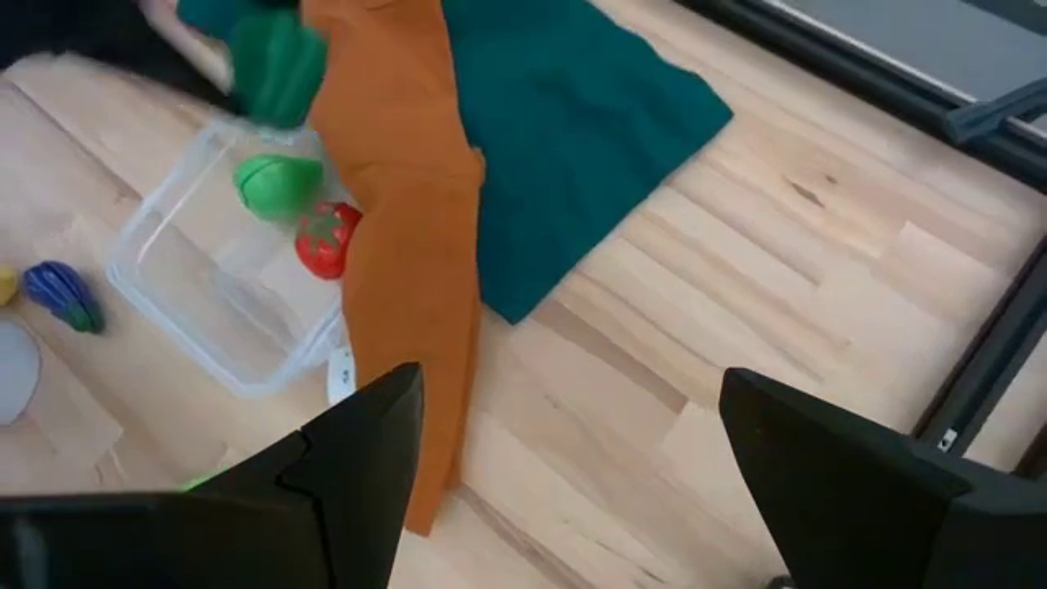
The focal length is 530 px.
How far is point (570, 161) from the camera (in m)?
0.398
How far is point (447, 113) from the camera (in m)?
0.399
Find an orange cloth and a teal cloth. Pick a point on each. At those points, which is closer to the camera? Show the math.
Orange cloth: pixel (386, 123), depth ≈ 36.2 cm
Teal cloth: pixel (586, 116), depth ≈ 40.2 cm
Comparison: 36.2 < 40.2
Closer to the camera: orange cloth
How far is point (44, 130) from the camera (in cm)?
48.9
